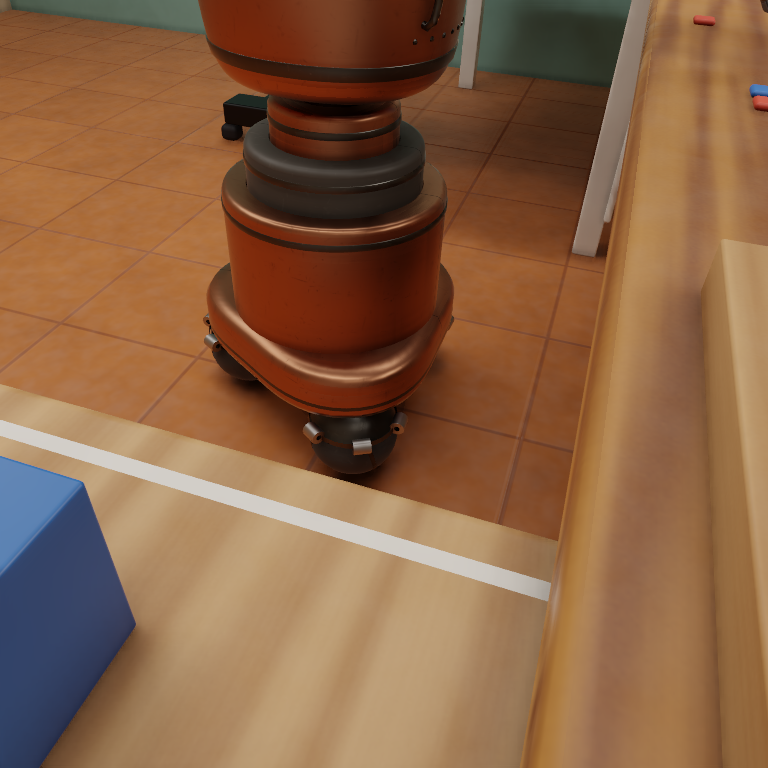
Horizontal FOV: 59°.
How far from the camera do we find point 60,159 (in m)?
2.421

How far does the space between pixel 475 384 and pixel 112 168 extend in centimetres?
162.0

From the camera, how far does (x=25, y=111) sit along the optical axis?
2.780 meters

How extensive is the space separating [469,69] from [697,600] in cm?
331.6

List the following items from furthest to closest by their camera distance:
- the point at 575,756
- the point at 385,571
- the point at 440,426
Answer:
1. the point at 440,426
2. the point at 385,571
3. the point at 575,756

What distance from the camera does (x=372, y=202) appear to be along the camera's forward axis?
1.065 meters

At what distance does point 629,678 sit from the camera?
0.693 ft

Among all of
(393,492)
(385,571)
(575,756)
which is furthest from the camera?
(393,492)

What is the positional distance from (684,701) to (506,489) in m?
1.110

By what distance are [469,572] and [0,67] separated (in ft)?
12.481

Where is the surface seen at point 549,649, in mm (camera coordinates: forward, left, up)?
(232, -57, -91)

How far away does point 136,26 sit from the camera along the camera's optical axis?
3903 millimetres

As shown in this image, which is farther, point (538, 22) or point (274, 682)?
point (538, 22)

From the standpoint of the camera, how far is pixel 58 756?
244 millimetres

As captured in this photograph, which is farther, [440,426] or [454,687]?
[440,426]

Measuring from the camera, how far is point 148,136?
8.590 feet

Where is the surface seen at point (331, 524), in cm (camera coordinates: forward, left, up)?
(32.7, 2.5, -6.8)

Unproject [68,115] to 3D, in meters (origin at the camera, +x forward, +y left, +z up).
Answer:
(2.762, 1.286, 1.095)

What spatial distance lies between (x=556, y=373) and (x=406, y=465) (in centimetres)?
47.0

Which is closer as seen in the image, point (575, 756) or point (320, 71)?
point (575, 756)

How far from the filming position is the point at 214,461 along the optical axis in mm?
356

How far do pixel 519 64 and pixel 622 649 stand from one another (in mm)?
3634

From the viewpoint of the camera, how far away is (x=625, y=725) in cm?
20.0
